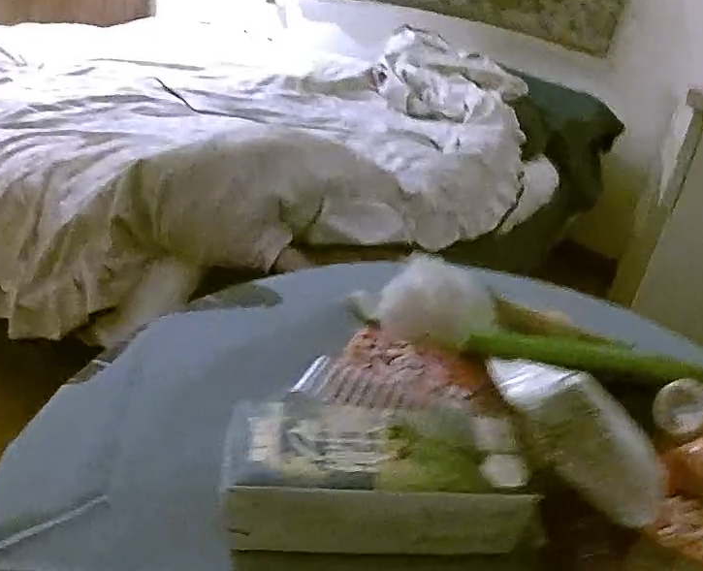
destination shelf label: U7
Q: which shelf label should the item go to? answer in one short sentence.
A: it should go to shelf U7.
Q: I need to know: is the green stem seen at [521, 341] nearer the camera than the thick book seen at [375, 477] is? (Y/N)
A: N
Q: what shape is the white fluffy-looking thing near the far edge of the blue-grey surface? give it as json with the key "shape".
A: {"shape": "roundish"}
Q: closer one? the point seen at [584, 438] / the white ruffled cover seen at [152, 157]
A: The point seen at [584, 438] is closer.
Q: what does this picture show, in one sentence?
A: a blurry view of a bedroom with a rumpled, pale-covered bed behind a blue-grey surface holding a boxy, book-like item and some other clutter.
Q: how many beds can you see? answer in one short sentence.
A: there is one bed.
